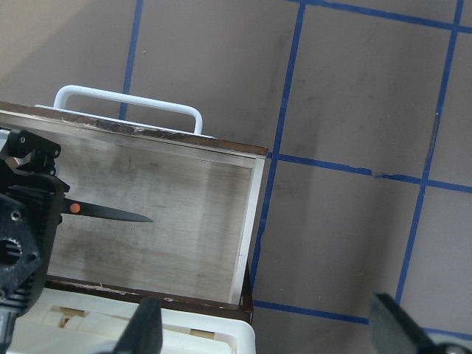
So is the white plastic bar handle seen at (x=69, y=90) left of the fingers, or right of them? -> Left for the white plastic bar handle seen at (x=69, y=90).
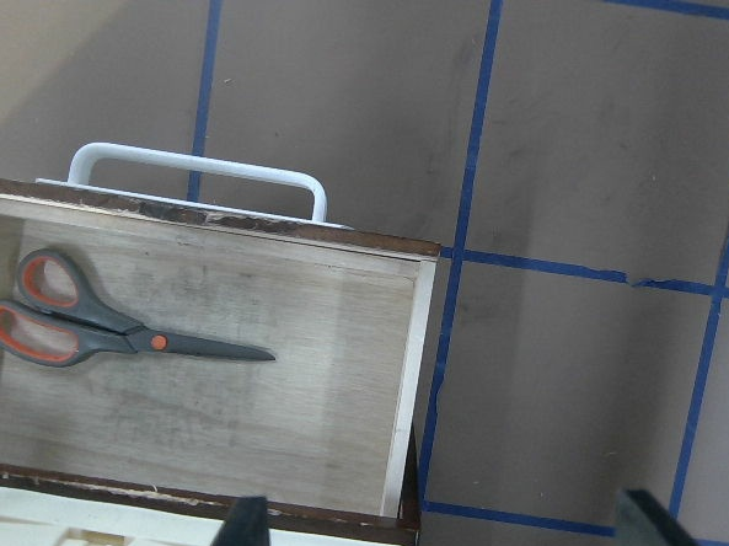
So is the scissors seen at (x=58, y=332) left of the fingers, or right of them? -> Left for the scissors seen at (x=58, y=332).
